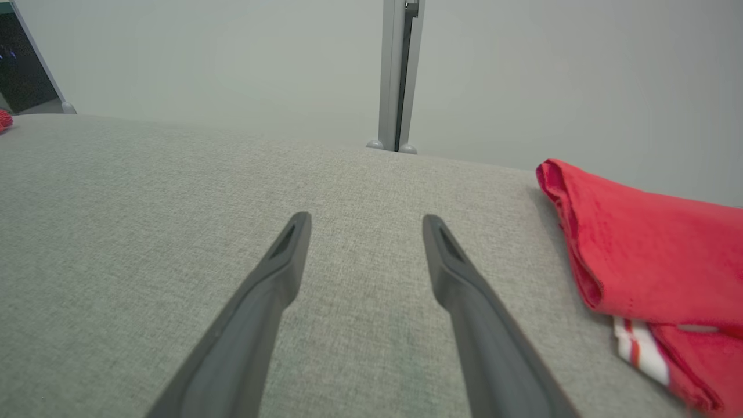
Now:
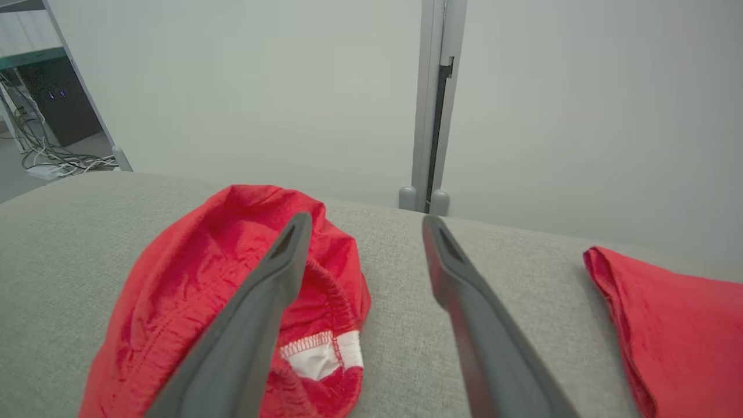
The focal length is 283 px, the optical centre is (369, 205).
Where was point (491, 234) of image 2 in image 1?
[446, 162]
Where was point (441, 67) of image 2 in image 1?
[406, 9]
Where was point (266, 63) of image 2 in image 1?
[221, 2]
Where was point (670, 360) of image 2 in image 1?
[620, 250]
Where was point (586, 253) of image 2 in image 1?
[539, 168]
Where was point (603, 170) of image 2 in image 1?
[568, 122]
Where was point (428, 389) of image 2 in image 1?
[350, 282]
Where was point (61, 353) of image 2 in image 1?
out of view
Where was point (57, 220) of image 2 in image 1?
out of view
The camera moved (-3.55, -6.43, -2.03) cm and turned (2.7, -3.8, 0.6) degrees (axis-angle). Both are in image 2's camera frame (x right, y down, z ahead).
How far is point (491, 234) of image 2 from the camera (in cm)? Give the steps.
In image 1: (446, 162)
Lens distortion: small
Corrected for the turn = (446, 162) rotated by (-2.7, 3.8, -0.6) degrees = (466, 174)
Shift in y = 174 - 234 = -60 px
Pixels from centre = 174 - 205 = -31 px
Depth = (focal length · move down - pixels from centre · move ahead) / shift = (283 · (-6.43) - (-31) · (-2.03)) / (-60) = (-1819.69 - 62.93) / (-60) = -1882.62 / (-60) = 31.4 cm
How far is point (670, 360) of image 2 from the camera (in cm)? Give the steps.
In image 1: (620, 250)
Lens distortion: too large to triangulate
Depth ≈ 16.0 cm
